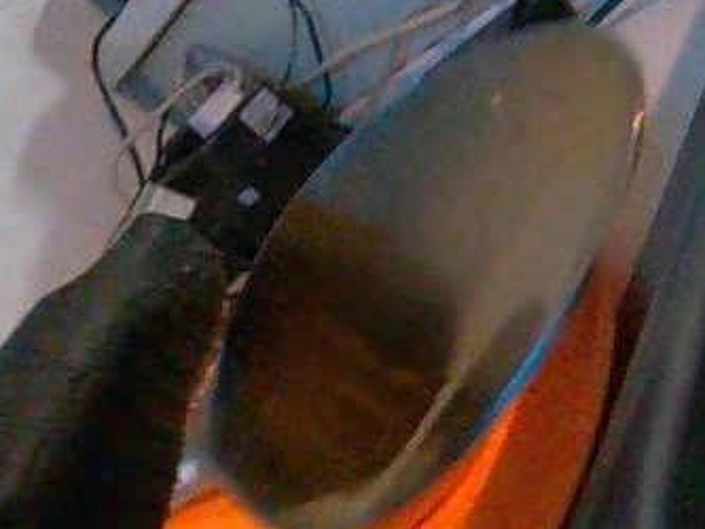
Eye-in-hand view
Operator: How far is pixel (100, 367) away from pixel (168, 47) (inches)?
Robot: 30.4 inches.
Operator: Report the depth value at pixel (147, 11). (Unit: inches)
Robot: 29.9 inches.
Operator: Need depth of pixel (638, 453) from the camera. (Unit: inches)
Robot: 9.1 inches.
